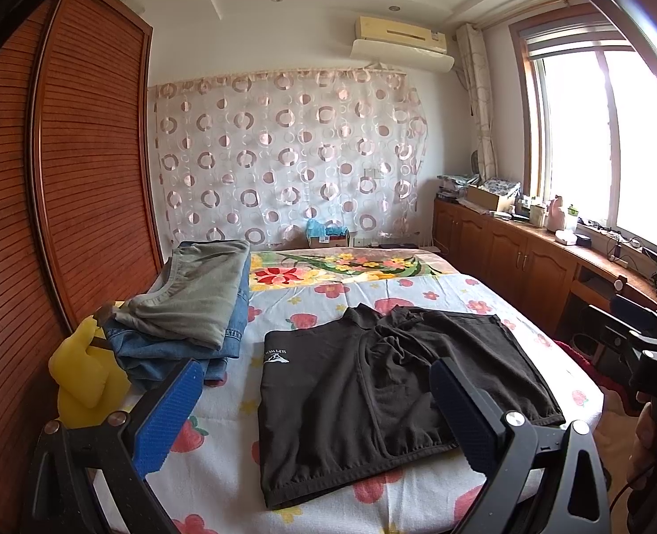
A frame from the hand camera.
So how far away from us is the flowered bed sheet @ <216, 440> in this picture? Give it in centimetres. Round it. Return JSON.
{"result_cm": 22}

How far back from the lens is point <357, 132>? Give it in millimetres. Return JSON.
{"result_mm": 1959}

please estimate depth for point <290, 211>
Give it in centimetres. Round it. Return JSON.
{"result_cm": 213}

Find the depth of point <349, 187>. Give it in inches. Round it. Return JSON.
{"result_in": 83}

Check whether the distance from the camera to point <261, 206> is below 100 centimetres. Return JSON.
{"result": false}

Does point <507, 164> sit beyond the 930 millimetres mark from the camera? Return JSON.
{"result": true}

